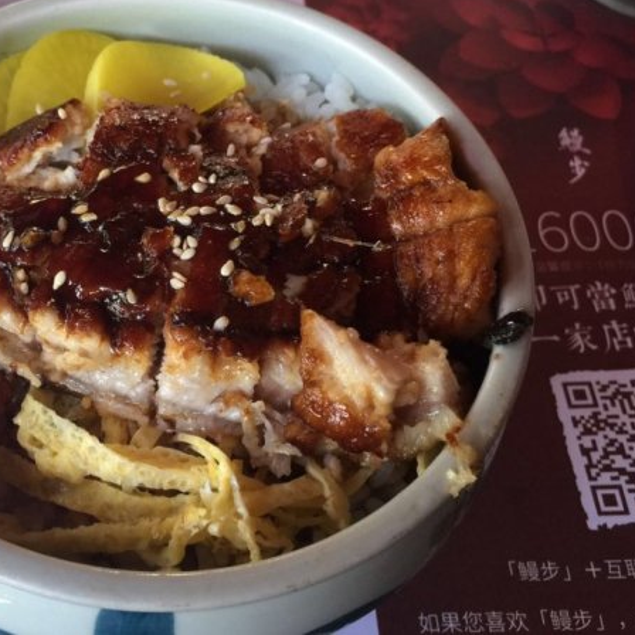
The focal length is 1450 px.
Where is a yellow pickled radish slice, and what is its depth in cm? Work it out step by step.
Location: (160, 75)
Edges: (88, 74), (244, 80)
Span in the image = sqrt((244 - 88)^2 + (80 - 74)^2) = 156 px
True span ≈ 3.8 cm
Depth = focal length * true span / span in the image = 1450 * 3.8 / 156 = 35.3 cm
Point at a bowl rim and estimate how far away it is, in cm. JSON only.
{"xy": [64, 570], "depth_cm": 26.2}
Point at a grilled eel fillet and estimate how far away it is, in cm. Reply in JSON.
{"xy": [203, 271], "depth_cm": 29.7}
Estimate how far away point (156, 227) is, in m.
0.31
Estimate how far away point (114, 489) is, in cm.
29.6
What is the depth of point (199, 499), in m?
0.29
